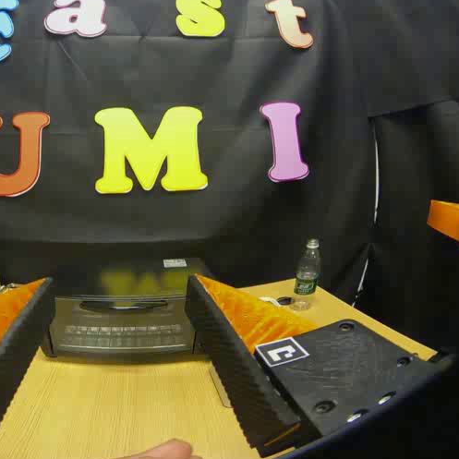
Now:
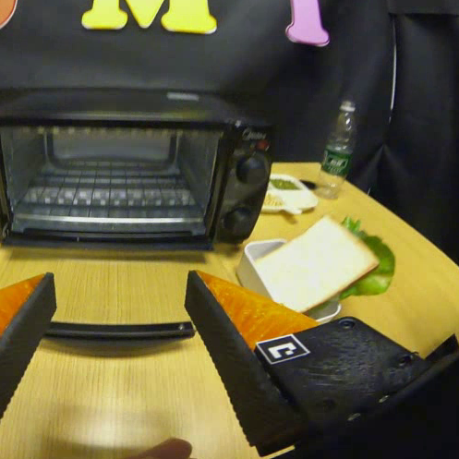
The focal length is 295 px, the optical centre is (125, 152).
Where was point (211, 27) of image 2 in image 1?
[202, 183]
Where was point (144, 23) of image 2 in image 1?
[147, 186]
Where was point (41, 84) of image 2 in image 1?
[66, 237]
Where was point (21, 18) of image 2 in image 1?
[45, 181]
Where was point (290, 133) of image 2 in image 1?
[275, 257]
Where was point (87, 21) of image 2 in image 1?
[100, 188]
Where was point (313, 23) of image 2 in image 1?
[293, 159]
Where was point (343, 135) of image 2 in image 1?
[309, 263]
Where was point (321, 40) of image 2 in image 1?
[301, 173]
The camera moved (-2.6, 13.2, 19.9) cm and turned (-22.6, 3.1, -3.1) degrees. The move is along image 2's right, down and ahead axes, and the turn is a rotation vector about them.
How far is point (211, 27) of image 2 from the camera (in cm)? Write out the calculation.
Match in image 1: (202, 183)
Lens distortion: too large to triangulate
Depth by eye ≈ 69.4 cm
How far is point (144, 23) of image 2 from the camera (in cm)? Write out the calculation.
Match in image 1: (147, 186)
Lens distortion: too large to triangulate
Depth by eye ≈ 69.2 cm
